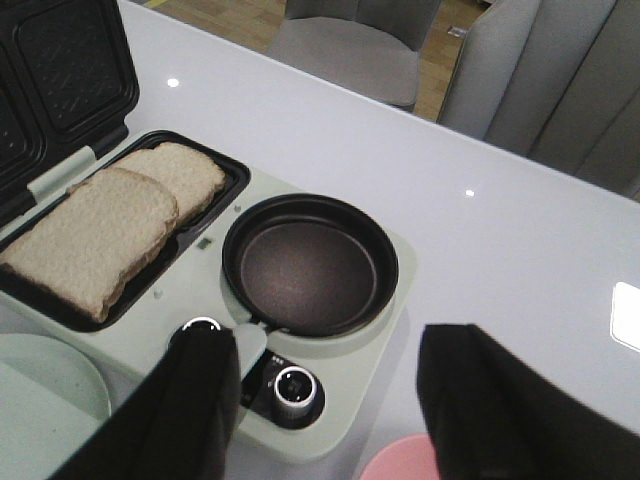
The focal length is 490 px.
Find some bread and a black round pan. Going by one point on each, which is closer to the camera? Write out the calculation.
Bread: at (81, 254), depth ≈ 41.6 cm
Black round pan: at (310, 264), depth ≈ 47.7 cm
Compare the depths: 41.6 < 47.7
Closer: bread
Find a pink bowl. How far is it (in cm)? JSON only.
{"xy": [407, 459], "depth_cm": 38.4}
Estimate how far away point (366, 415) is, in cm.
44.4
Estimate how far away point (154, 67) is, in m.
0.758
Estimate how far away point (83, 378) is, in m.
0.415
